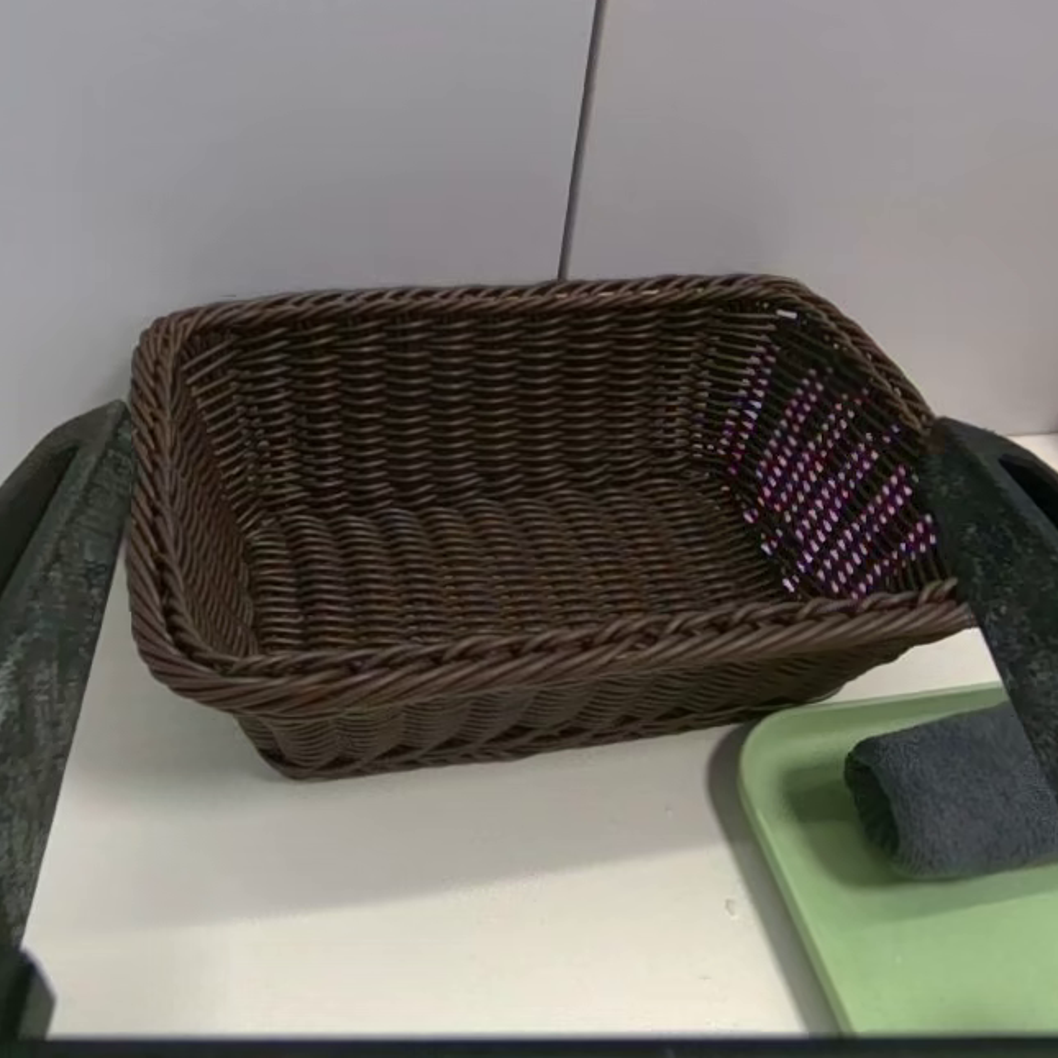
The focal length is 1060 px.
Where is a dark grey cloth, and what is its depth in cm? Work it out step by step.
Location: (945, 781)
Opposite edges: (934, 722), (975, 874)
Size in the image = √((975 - 934)² + (874 - 722)²) = 157 px
Physical size ≈ 4.9 cm
Depth = focal length × physical size / size in the image = 1060 × 4.9 / 157 = 33.1 cm
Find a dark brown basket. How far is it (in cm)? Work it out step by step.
Location: (530, 522)
Opposite edges: (516, 287), (563, 745)
Size in the image = √((563 - 516)² + (745 - 287)²) = 460 px
Physical size ≈ 18.8 cm
Depth = focal length × physical size / size in the image = 1060 × 18.8 / 460 = 43.3 cm
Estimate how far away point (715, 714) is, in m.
0.400
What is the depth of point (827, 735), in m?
0.403
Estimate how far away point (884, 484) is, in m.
0.413
